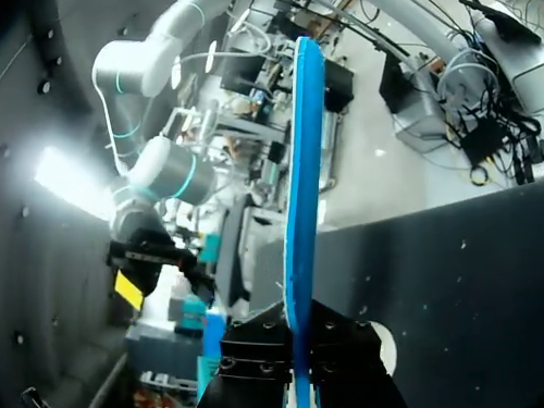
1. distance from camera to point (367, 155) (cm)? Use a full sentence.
The image puts point (367, 155) at a depth of 151 cm.
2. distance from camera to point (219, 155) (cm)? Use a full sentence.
The distance between the lens and point (219, 155) is 370 cm.
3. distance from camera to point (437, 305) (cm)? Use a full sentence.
Point (437, 305) lies at roughly 14 cm from the camera.
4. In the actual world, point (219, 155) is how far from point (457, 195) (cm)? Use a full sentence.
The distance separating point (219, 155) and point (457, 195) is roughly 349 cm.
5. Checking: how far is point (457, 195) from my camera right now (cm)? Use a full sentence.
The distance from the camera to point (457, 195) is 70 cm.
